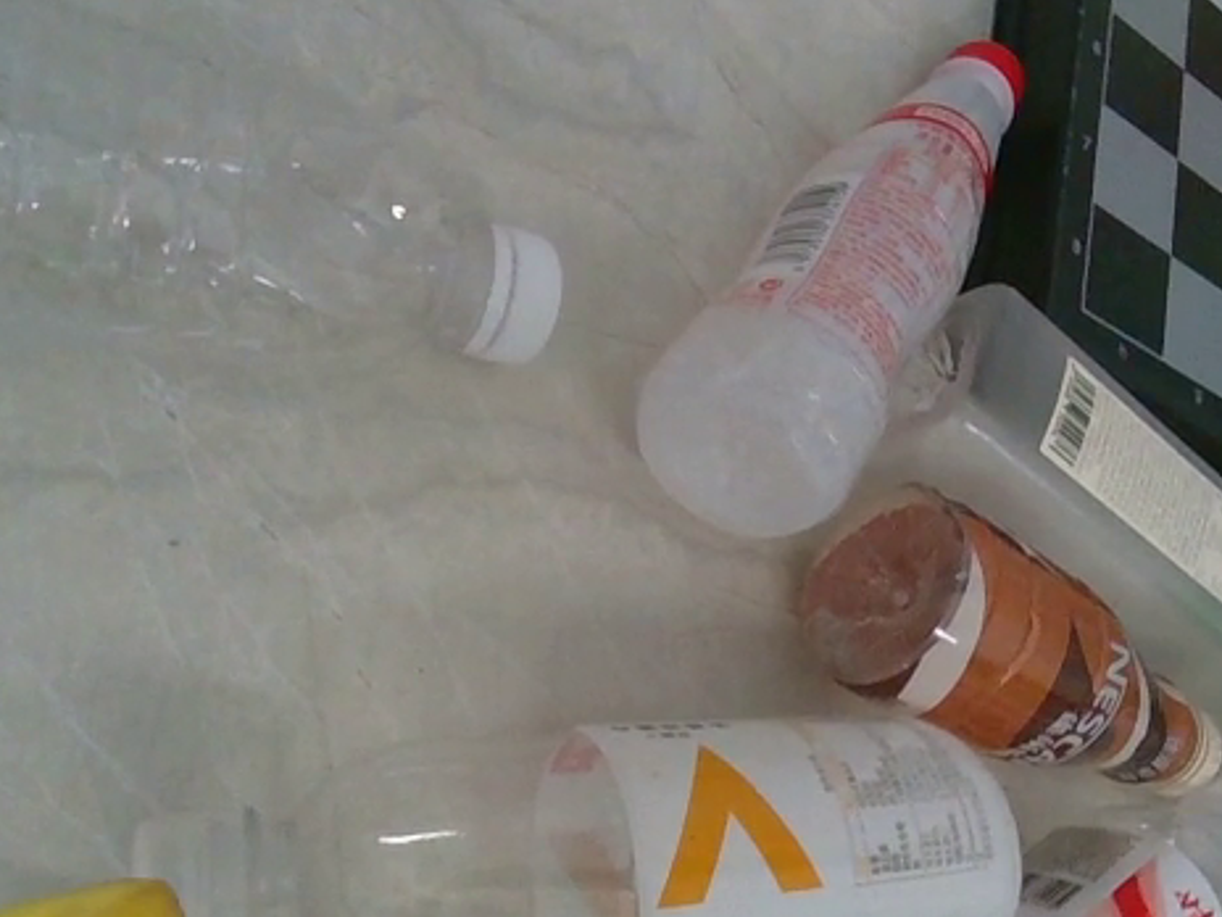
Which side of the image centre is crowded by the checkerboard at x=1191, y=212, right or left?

Right

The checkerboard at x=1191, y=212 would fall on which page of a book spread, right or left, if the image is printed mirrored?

Left

